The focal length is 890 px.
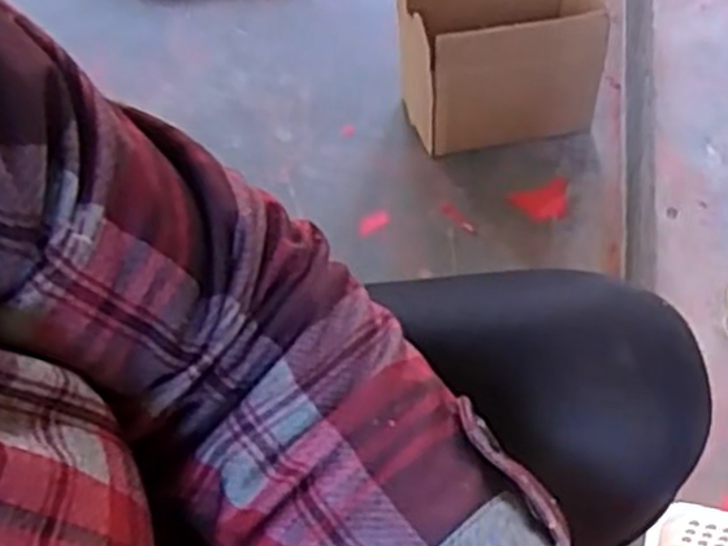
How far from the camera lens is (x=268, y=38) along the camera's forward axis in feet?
3.96

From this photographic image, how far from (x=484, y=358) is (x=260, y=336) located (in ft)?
0.35

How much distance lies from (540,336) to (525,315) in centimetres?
1.2

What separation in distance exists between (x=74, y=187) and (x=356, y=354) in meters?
0.12

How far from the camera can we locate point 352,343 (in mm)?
351

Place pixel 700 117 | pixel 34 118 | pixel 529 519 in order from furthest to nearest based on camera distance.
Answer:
1. pixel 700 117
2. pixel 529 519
3. pixel 34 118

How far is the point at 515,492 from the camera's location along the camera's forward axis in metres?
0.33

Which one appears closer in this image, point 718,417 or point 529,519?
point 529,519

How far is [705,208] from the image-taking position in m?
0.74

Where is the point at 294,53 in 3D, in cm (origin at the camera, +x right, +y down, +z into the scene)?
(-8.6, -28.5, 118.7)

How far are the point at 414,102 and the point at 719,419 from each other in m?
0.54

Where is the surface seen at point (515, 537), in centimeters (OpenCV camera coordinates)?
(5.4, 9.4, 31.3)

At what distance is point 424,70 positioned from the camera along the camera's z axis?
960mm

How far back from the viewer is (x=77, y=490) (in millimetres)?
268

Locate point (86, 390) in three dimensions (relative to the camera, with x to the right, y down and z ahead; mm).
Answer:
(-82, 36, 289)

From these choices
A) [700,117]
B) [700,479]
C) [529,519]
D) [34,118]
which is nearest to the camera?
[34,118]

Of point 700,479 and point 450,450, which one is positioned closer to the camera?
point 450,450

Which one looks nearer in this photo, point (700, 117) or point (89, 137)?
point (89, 137)

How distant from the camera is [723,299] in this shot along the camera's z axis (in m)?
0.69

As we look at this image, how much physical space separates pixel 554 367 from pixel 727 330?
35.6 cm

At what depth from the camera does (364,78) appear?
3.718 ft

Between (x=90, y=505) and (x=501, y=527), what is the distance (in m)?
0.13

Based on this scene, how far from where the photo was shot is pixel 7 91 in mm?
253
